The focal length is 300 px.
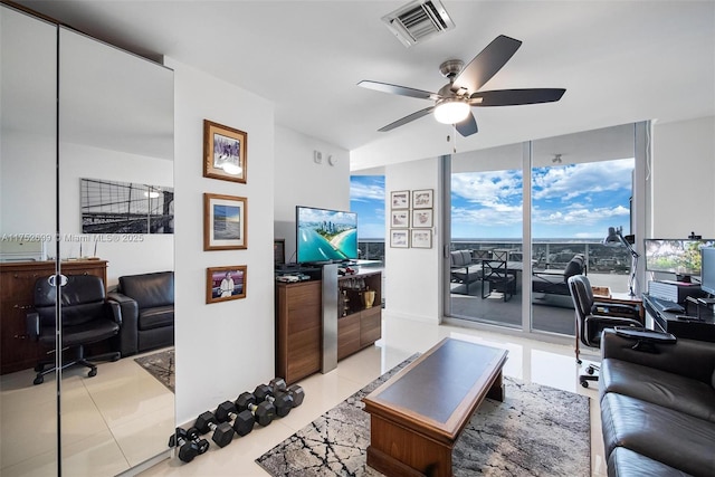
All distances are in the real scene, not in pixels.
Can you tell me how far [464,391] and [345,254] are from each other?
6.68 ft

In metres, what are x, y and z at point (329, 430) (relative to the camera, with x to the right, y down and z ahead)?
(-0.20, 1.36, 2.09)

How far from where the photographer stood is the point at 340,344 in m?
3.27

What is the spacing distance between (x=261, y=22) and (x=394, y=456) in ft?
8.43

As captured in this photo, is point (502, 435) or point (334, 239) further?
point (334, 239)

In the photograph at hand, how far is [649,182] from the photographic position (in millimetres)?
3316

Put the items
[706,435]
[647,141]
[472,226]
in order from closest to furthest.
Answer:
[706,435] < [647,141] < [472,226]

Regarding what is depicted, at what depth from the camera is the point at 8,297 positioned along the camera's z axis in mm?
1400

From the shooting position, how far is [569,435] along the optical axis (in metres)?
2.03

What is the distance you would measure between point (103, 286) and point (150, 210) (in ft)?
1.68

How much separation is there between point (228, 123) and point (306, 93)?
686 millimetres

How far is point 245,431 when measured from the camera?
2041 mm

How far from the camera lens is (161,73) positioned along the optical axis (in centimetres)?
187

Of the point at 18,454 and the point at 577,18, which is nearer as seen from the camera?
the point at 18,454

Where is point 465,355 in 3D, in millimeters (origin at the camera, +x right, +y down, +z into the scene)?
(851, 926, 2336)

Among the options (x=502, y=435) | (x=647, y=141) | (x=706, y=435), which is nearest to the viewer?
(x=706, y=435)

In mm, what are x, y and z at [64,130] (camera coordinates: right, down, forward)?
(-1517, -561, 1530)

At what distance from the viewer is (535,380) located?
2824 mm

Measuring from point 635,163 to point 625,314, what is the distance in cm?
176

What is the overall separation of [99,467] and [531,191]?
16.0ft

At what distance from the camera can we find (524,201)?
4.05 m

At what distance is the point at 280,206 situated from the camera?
128 inches

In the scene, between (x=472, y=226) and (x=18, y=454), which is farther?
(x=472, y=226)
